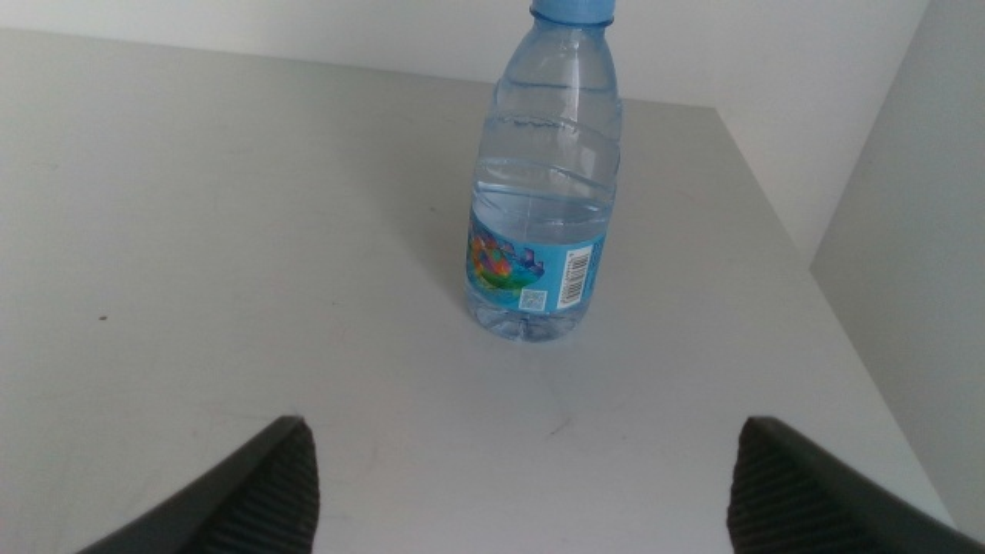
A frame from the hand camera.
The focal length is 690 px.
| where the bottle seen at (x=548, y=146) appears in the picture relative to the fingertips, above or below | above |
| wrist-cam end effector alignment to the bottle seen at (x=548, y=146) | right: 1.6 cm, up: 2.2 cm |
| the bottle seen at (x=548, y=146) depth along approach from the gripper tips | 18.4 cm |
